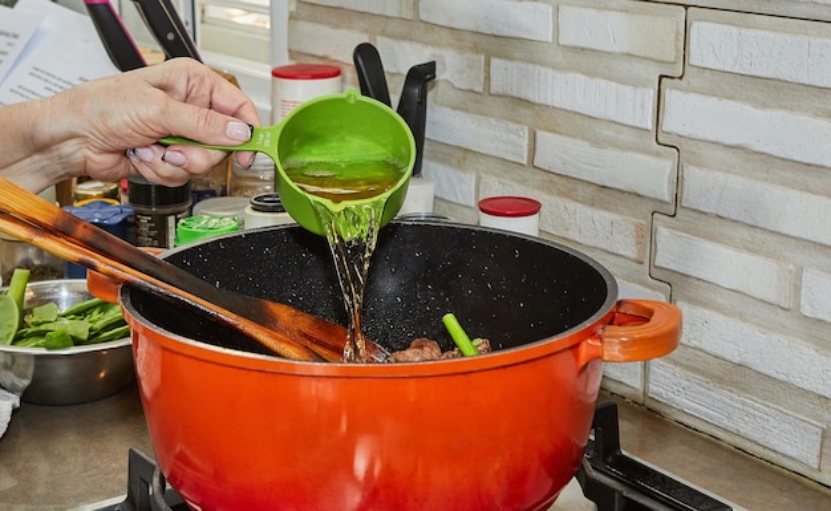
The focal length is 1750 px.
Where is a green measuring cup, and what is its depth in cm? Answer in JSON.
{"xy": [331, 142], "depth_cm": 105.0}
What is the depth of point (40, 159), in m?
1.145
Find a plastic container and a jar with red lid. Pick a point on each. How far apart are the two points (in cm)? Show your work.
Plastic container: pixel (101, 220), depth ≈ 130.1 cm
Jar with red lid: pixel (300, 85), depth ≈ 129.9 cm
Offset in the image plane ≈ 17.9 cm
Depth offset = 130.1 - 129.9 = 0.2 cm
Distance = sqrt(offset in the image plane^2 + depth offset^2) = sqrt(17.9^2 + 0.2^2) = 17.9 cm
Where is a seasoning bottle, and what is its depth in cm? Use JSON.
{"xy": [157, 211], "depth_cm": 129.7}
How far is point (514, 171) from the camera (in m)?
1.206
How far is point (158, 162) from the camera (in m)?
1.100
